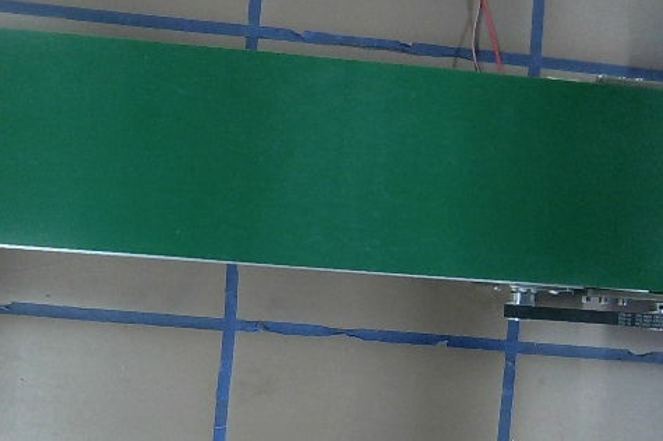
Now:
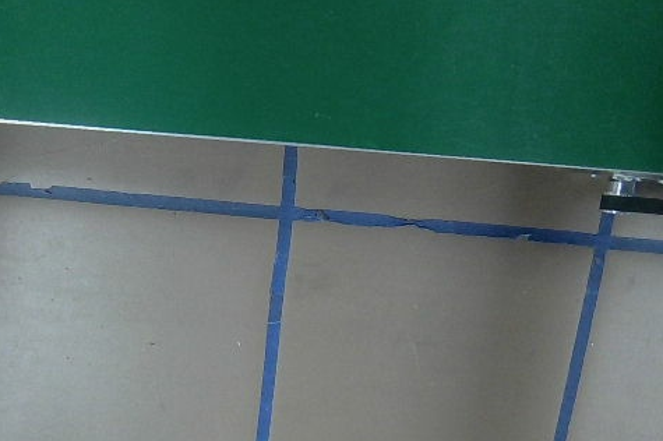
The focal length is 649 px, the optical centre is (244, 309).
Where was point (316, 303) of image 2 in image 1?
[258, 408]
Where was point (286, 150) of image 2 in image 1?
[228, 268]
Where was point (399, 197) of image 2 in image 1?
[330, 309]
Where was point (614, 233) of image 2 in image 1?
[521, 339]
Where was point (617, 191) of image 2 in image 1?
[517, 301]
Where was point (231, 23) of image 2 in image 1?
[176, 161]
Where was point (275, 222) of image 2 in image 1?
[219, 333]
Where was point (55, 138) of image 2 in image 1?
[16, 259]
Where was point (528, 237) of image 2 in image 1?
[446, 344]
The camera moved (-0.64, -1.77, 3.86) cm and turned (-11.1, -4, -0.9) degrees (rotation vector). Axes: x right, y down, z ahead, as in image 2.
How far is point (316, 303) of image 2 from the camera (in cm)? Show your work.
Match in image 1: (258, 408)
Lens distortion: small
With the camera's turn undone = (258, 408) rotated by (11.1, 4, 0.9) degrees = (303, 282)
Disparity in y = 282 - 303 = -21 px
Pixels from centre = 282 - 309 = -27 px
Depth = (focal length * move down - pixels from centre * move ahead) / disparity = (649 * (-1.77) - (-27) * 3.86) / (-21) = (-1148.73 - (-104.22)) / (-21) = -1044.51 / (-21) = 49.7 cm
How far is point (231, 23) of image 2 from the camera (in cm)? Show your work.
Match in image 1: (176, 161)
Lens distortion: small
With the camera's turn undone = (176, 161) rotated by (11.1, 4, 0.9) degrees = (222, 21)
Disparity in x = 222 - 231 = -9 px, too small to triangulate
Depth ~ 38.9 cm
